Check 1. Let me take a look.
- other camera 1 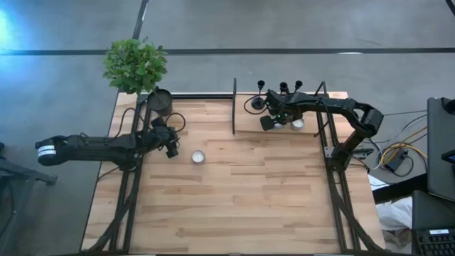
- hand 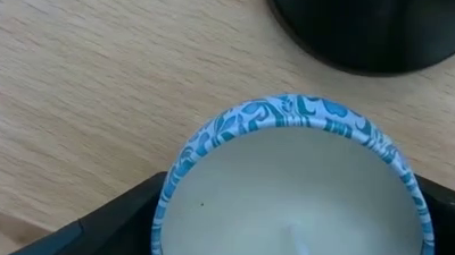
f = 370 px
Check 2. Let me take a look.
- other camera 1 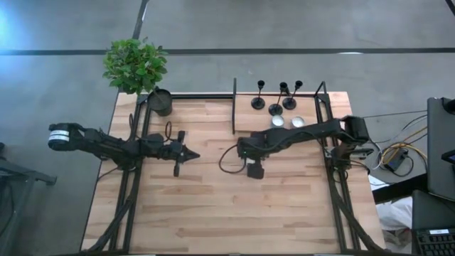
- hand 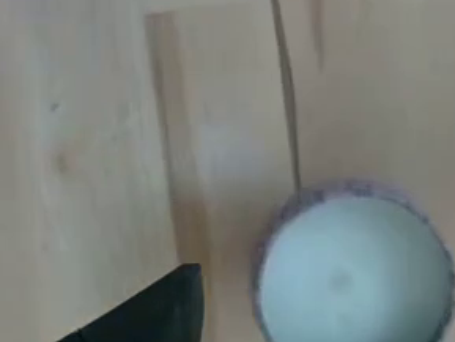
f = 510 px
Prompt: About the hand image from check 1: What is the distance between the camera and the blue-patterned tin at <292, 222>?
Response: That's 3.3 inches.

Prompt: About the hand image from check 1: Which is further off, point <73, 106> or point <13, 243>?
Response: Point <13, 243> is farther.

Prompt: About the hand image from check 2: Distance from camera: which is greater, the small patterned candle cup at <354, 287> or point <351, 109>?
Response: Point <351, 109>, I'd say.

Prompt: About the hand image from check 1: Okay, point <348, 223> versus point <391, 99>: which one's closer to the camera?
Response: Point <348, 223> sits closer.

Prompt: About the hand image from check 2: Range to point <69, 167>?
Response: I'd say 7.2 inches.

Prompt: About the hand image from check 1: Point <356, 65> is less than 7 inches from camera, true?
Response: yep

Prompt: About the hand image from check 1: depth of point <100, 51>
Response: Looks like 4.4 inches.

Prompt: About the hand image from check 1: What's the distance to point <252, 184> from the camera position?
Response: Around 3.2 inches.

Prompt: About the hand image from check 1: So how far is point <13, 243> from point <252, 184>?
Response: I get 5.6 inches.

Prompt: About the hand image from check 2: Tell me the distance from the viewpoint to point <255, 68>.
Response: About 7.0 inches.

